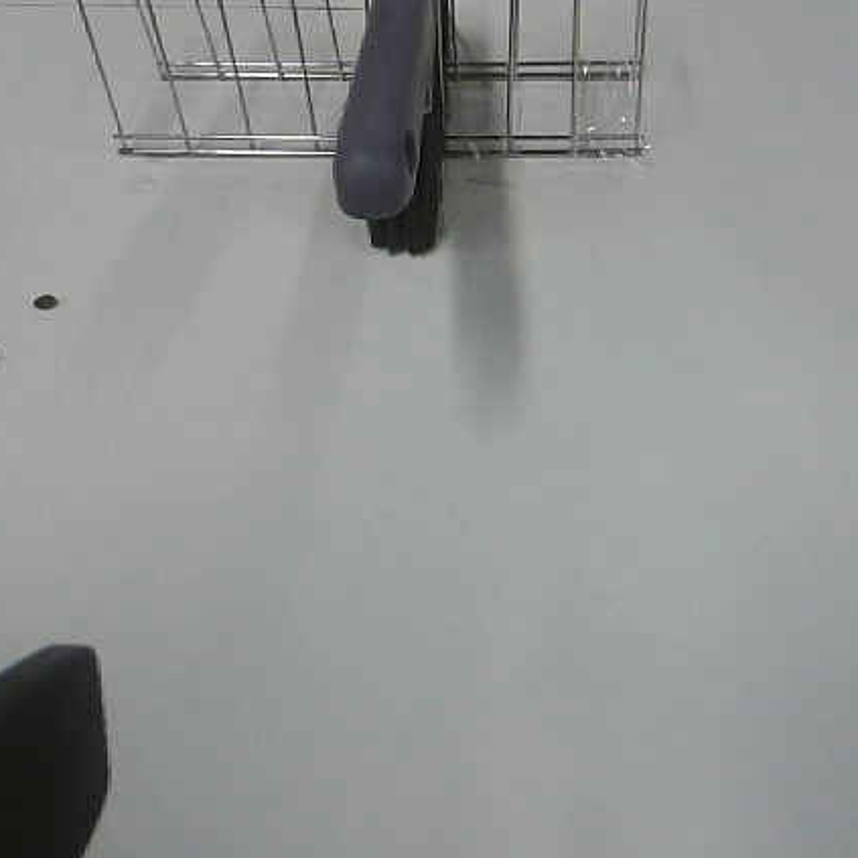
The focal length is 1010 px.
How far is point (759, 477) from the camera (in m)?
0.433
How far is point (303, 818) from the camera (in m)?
0.344
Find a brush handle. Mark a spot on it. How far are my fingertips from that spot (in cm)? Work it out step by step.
Where the fingertips would meet: pixel (511, 715), depth: about 12.0 cm
Brush handle: pixel (376, 157), depth: about 35.2 cm
Forward = object depth - fingertip depth = 35.2 - 12.0 = 23.2 cm
Right of the fingertips: about -4.6 cm
Down from the fingertips: about -13.3 cm
Straight-line distance = sqrt(forward^2 + right^2 + down^2) = sqrt(23.2^2 + (-4.6)^2 + (-13.3)^2) = 27.1 cm
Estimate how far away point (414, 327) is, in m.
0.493
